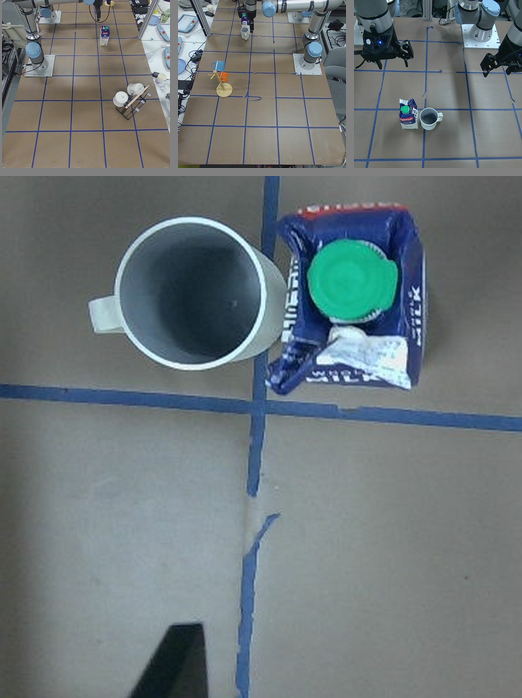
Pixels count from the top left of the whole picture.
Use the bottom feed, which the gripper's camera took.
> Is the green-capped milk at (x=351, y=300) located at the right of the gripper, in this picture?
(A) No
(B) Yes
A
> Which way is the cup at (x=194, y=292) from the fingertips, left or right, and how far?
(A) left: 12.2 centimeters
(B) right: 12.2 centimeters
A
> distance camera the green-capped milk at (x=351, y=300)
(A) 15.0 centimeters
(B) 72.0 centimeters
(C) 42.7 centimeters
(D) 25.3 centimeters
D
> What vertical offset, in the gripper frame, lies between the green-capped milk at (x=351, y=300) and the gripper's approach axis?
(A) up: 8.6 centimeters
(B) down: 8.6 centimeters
A
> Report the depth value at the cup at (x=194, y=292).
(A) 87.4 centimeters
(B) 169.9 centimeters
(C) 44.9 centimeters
C
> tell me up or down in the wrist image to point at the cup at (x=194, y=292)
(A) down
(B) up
B
